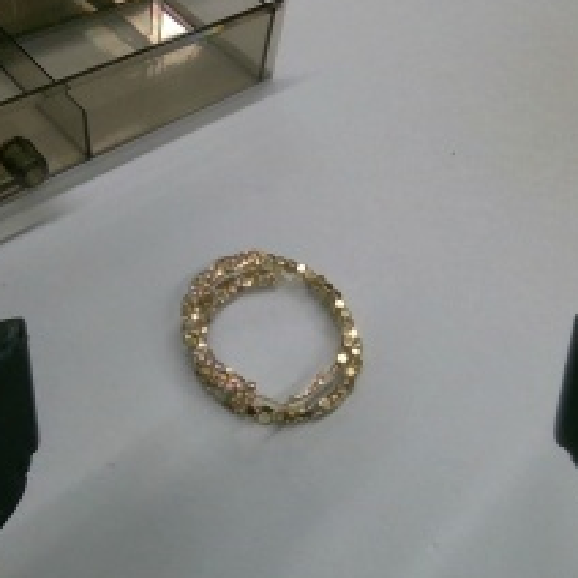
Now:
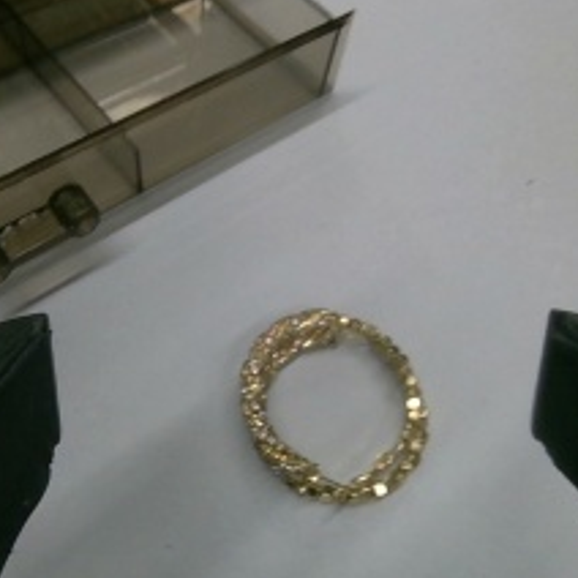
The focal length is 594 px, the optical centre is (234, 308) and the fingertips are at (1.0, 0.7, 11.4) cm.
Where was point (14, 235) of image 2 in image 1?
out of view
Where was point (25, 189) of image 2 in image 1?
out of view
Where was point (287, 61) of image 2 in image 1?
[226, 47]
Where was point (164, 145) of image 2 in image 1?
[110, 112]
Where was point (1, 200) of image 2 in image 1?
out of view
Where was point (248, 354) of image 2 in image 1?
[189, 288]
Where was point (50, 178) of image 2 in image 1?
out of view
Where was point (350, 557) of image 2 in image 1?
[289, 471]
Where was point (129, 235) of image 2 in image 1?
[77, 195]
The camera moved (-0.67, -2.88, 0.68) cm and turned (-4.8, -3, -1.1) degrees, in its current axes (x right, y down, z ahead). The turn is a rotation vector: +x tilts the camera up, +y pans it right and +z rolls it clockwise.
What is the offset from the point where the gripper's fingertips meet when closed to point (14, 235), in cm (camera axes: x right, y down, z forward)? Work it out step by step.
Same point in image 1: out of view, so can't triangulate
Depth ~ 14.5 cm
Right of the camera = (x - centre x) * depth / focal length = (14 - 234) * 14.5 / 594 = -5.4 cm
Down from the camera = (y - centre y) * depth / focal length = (235 - 308) * 14.5 / 594 = -1.8 cm
Offset = (right, down, depth) - fingertips = (-5.4, -1.8, 14.5) - (1.0, 0.7, 11.4) = (-6.4, -2.5, 3.1) cm
If I closed now, would that point be between the fingertips? no
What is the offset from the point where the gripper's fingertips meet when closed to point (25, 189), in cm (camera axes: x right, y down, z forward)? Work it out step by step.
Same point in image 1: out of view, so can't triangulate
Depth ~ 14.1 cm
Right of the camera = (x - centre x) * depth / focal length = (25 - 234) * 14.1 / 594 = -5.0 cm
Down from the camera = (y - centre y) * depth / focal length = (189 - 308) * 14.1 / 594 = -2.8 cm
Offset = (right, down, depth) - fingertips = (-5.0, -2.8, 14.1) - (1.0, 0.7, 11.4) = (-6.0, -3.5, 2.7) cm
If I closed now, would that point be between the fingertips? no
